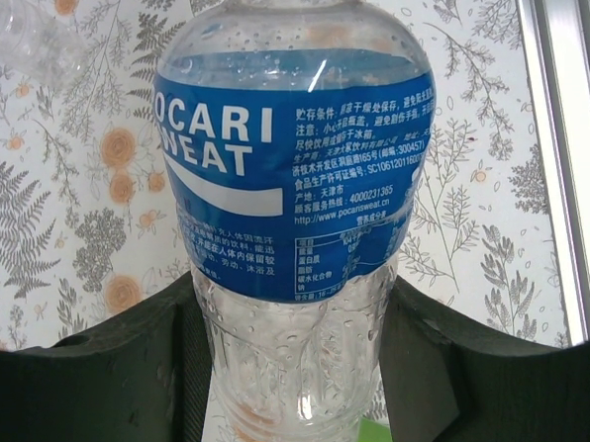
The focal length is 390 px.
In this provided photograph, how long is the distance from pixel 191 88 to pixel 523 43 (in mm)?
330

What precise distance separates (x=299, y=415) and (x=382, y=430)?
8.27 inches

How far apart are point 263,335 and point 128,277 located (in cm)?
32.3

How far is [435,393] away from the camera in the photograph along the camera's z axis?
74 mm

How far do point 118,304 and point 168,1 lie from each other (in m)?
0.30

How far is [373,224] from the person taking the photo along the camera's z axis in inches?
3.18

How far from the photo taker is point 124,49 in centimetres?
38.7

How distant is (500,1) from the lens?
0.31m

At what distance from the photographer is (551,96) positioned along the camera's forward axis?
29.7cm

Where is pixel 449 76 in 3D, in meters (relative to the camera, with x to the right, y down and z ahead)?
(0.126, -0.118, 0.314)

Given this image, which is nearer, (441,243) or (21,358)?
(21,358)

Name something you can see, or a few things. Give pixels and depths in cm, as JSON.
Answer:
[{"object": "blue-label bottle", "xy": [295, 180], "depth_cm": 6.8}]

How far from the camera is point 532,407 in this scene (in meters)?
0.05

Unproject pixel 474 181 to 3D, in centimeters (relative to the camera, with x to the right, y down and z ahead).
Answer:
(14.3, -3.1, 30.7)

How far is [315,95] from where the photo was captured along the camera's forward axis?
62 millimetres

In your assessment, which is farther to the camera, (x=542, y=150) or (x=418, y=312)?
(x=542, y=150)

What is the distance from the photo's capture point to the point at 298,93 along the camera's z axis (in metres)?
0.06

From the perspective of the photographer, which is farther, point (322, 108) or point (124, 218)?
point (124, 218)
